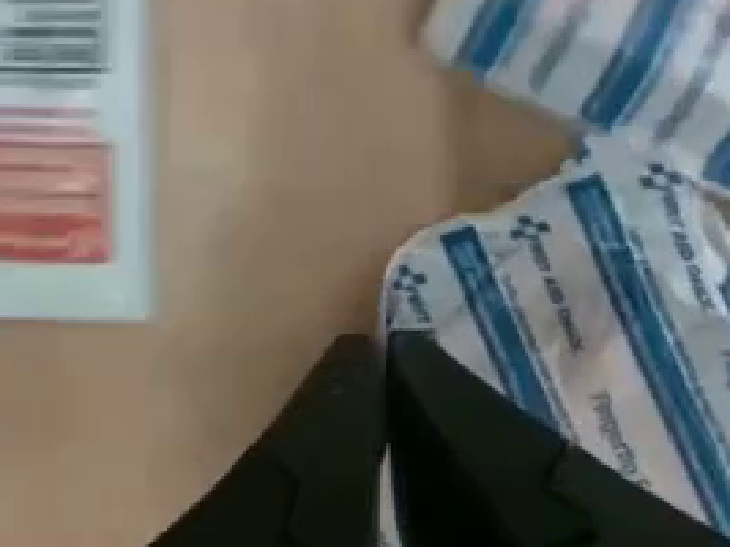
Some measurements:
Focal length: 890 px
In camera coordinates, the surface at (x=187, y=266) has a depth of one hundred nine millimetres.
Out of the surface at (x=709, y=203) and the surface at (x=220, y=496), the one further from the camera is the surface at (x=709, y=203).
The surface at (x=378, y=272) sits one hundred nine millimetres from the camera.
From where the picture was taken, the surface at (x=255, y=288) is about one hundred ten millimetres away.
From where the picture was taken, the surface at (x=307, y=222) is about one hundred eight millimetres away.
The distance between the lens and the surface at (x=6, y=162) is one hundred six millimetres.
The estimated distance from the surface at (x=6, y=162) to the surface at (x=220, y=496) is sixty millimetres.
